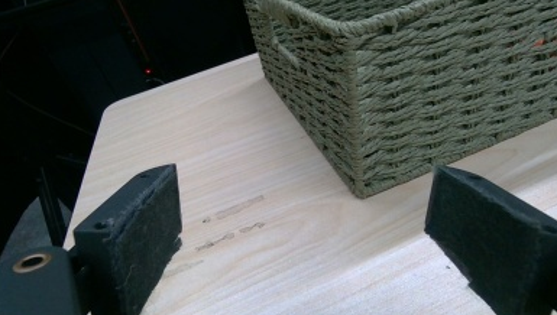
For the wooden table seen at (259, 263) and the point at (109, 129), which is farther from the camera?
point at (109, 129)
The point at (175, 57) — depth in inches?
44.1
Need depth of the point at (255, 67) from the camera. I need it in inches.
18.1
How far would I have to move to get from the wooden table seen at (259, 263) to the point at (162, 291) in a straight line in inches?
2.6
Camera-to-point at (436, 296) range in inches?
6.5
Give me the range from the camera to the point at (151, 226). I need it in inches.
3.1
